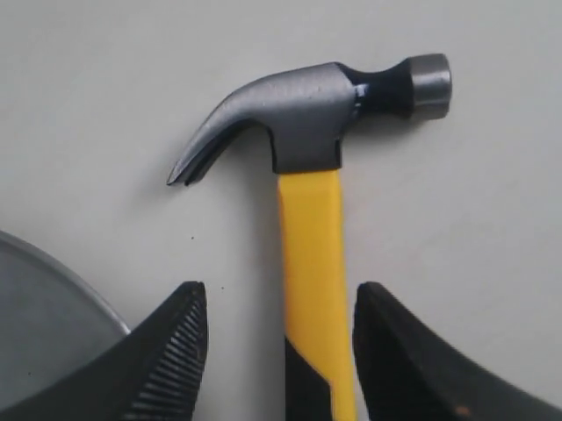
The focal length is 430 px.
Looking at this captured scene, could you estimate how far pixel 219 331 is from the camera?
201 millimetres

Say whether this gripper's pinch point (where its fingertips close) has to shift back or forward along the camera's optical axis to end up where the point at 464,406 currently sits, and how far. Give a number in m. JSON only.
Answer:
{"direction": "back", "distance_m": 0.056}

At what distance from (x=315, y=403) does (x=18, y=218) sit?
16.7 cm

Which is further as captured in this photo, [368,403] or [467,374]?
[368,403]

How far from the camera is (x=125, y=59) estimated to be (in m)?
0.198

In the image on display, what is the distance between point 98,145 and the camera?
0.672 feet

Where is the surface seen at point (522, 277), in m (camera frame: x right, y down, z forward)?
(0.095, 0.033, 0.171)

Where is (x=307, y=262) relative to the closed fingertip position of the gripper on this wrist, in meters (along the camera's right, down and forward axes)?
(0.011, -0.005, 0.047)

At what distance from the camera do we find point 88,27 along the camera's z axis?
0.200 metres

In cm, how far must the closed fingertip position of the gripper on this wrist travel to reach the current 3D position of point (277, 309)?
7.6

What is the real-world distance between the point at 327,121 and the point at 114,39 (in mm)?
110

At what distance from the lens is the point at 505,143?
0.552 feet

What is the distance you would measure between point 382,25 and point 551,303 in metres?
0.127

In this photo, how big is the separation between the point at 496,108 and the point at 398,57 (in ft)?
0.139

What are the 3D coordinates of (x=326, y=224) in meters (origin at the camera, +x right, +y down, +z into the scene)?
(0.018, 0.012, 0.164)

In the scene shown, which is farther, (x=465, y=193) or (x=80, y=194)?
(x=80, y=194)

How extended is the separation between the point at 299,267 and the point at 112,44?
0.132 m

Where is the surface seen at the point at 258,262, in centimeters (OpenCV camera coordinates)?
(-0.9, 3.1, 19.4)

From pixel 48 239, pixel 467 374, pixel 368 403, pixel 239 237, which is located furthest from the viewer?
pixel 48 239

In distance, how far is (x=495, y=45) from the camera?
166mm

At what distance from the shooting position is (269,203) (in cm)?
19.0

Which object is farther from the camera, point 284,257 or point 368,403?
point 284,257

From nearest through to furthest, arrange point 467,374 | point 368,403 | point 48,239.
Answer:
point 467,374 < point 368,403 < point 48,239

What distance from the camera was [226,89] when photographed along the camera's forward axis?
18.9 cm

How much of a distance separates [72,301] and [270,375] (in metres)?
0.098

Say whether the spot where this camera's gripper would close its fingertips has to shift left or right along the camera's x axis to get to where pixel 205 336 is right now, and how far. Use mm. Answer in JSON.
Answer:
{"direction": "left", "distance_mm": 19}

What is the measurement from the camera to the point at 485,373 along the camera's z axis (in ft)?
0.250
